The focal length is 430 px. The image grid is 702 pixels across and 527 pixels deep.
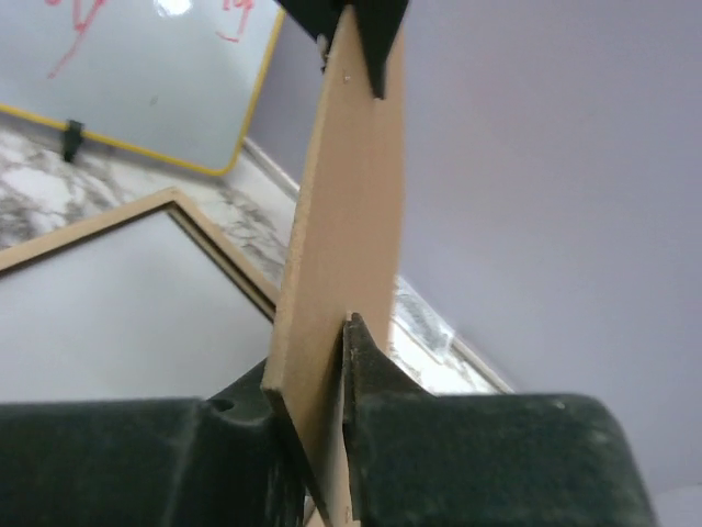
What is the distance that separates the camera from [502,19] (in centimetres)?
42.9

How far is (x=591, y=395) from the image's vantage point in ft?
2.049

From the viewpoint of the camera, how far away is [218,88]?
0.477 metres

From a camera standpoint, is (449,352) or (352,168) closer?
(352,168)

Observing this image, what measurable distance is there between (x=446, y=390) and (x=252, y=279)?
300 mm

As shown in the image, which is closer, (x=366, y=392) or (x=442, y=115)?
(x=366, y=392)

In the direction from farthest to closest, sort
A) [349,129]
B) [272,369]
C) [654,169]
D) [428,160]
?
[428,160] → [654,169] → [349,129] → [272,369]

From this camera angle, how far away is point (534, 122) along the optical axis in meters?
0.467

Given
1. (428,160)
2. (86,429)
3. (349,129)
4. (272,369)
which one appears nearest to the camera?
(86,429)

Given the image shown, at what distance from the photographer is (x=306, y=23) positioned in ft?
0.548

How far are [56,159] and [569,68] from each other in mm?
519

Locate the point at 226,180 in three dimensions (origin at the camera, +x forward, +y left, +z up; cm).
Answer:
(54.5, 16.3, 10.9)

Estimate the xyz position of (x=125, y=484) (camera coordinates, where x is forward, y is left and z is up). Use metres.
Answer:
(0.030, 0.016, -0.015)

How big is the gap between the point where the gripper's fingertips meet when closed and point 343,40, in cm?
9.8

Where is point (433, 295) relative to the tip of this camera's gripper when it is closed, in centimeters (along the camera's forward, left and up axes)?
(49.0, -12.3, -2.4)

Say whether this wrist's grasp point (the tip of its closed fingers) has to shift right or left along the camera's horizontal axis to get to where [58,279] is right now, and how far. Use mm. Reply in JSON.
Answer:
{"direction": "left", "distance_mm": 242}

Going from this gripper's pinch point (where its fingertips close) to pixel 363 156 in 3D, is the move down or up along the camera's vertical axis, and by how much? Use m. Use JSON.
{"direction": "up", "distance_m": 0.065}

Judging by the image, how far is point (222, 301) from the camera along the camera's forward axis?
0.440 metres

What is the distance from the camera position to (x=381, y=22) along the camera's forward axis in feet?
0.538

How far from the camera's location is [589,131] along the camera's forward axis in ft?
1.481

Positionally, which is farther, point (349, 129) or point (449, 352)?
point (449, 352)

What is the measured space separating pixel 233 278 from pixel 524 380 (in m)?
0.468

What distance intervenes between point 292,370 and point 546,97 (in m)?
0.470

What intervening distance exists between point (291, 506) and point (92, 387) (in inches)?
12.80

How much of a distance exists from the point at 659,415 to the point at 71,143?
802mm

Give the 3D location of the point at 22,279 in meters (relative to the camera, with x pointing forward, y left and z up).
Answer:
(0.339, 0.265, -0.010)

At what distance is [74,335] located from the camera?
1.112ft
